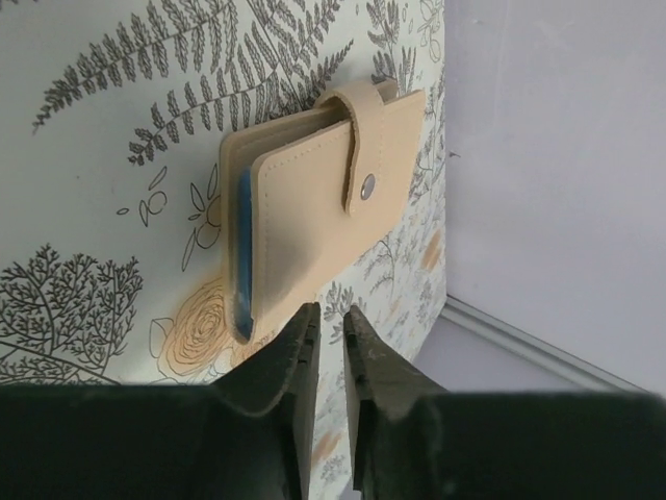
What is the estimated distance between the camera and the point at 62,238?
0.311ft

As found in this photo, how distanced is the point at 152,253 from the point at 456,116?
233 millimetres

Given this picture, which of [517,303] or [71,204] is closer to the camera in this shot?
[71,204]

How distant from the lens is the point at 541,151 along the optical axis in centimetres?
27.5

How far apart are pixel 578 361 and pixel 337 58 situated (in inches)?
22.47

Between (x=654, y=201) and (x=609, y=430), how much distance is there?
0.937 feet

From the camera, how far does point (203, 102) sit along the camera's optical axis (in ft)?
0.368

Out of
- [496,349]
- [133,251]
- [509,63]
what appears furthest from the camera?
[496,349]

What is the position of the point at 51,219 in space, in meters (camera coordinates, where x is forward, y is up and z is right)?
(0.091, 0.006, -0.057)

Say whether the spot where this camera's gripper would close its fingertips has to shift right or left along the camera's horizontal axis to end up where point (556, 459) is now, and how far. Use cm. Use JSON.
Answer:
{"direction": "right", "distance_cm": 1.6}

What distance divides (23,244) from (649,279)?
38.3 centimetres

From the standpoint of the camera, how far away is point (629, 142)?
0.757 ft

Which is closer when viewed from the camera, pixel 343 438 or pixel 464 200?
pixel 464 200

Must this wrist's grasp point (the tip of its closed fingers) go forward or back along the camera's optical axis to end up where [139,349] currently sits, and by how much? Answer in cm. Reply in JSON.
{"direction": "back", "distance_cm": 1.9}

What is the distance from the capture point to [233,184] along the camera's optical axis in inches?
5.02

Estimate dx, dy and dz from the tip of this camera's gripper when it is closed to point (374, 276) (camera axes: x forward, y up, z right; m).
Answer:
(0.147, 0.003, 0.028)

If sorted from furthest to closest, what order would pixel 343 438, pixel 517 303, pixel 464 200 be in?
pixel 517 303 → pixel 343 438 → pixel 464 200

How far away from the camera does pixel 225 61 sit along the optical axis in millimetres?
113

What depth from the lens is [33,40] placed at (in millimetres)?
75

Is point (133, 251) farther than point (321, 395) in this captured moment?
No

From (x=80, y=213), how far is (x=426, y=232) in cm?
30.5

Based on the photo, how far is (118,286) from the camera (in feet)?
0.371

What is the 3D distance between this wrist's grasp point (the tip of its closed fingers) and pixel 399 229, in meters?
0.163

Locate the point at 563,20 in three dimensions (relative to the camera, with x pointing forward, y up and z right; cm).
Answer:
(19.4, 10.1, 10.1)

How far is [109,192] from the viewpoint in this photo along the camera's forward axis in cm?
10.0

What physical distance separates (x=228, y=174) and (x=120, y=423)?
0.101 meters

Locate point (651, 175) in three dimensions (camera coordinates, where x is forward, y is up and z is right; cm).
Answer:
(24.2, 4.1, 17.5)
